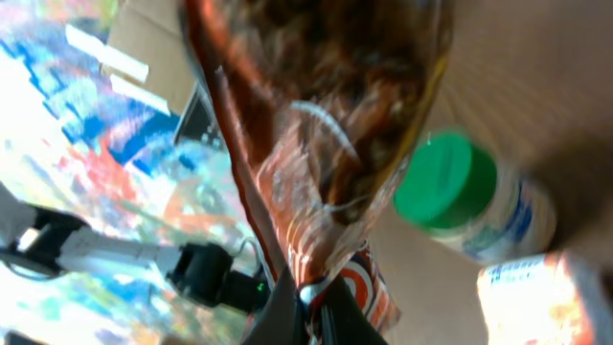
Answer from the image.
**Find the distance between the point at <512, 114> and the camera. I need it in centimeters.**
27.5 centimeters

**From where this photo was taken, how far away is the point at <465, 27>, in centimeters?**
41.4 centimeters

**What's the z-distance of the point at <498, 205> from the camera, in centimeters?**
18.1 centimeters

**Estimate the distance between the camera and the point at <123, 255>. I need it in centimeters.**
48.7 centimeters

